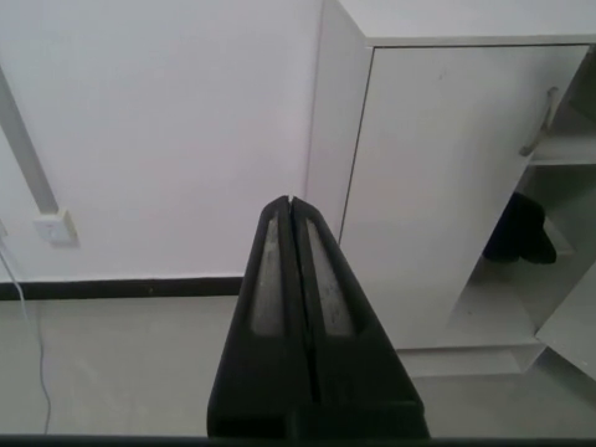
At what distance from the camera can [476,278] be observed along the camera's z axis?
1.180 metres

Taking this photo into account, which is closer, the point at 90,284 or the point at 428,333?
the point at 428,333

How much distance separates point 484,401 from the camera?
112.8cm

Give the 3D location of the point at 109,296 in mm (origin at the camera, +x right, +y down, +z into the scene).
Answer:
(-590, 228, 1220)

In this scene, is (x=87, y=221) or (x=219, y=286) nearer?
(x=87, y=221)

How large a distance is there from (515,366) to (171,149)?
1.091 m

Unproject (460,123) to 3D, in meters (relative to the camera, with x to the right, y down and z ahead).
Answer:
(0.227, -0.142, 0.604)

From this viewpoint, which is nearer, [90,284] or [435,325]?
[435,325]

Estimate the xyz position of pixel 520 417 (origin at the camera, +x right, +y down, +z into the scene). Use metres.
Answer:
(0.574, 0.505, 1.107)

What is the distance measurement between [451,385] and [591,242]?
50.1cm

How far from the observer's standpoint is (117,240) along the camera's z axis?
1.092 metres

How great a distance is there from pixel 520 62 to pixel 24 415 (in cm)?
128.2

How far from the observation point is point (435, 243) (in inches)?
30.56

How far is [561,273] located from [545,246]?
118 mm

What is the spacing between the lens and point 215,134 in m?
0.920

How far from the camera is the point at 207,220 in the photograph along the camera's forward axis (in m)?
1.088

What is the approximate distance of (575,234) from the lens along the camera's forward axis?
0.975 metres

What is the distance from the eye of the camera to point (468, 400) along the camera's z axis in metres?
1.126

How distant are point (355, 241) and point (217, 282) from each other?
630 mm

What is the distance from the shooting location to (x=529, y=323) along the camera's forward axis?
3.636 feet

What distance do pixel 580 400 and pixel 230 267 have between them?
1.015 m
